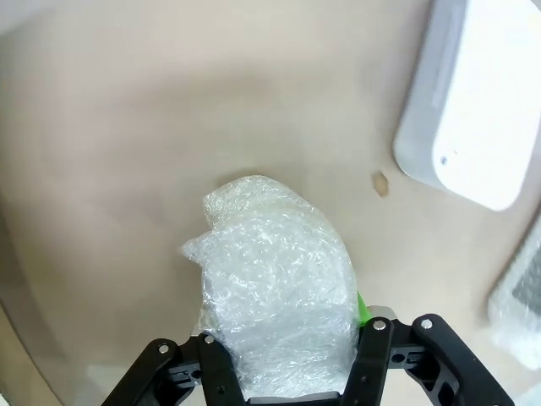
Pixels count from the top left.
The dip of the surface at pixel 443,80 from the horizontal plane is 90°.
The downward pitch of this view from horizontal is 75°.
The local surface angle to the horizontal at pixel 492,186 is 0°.
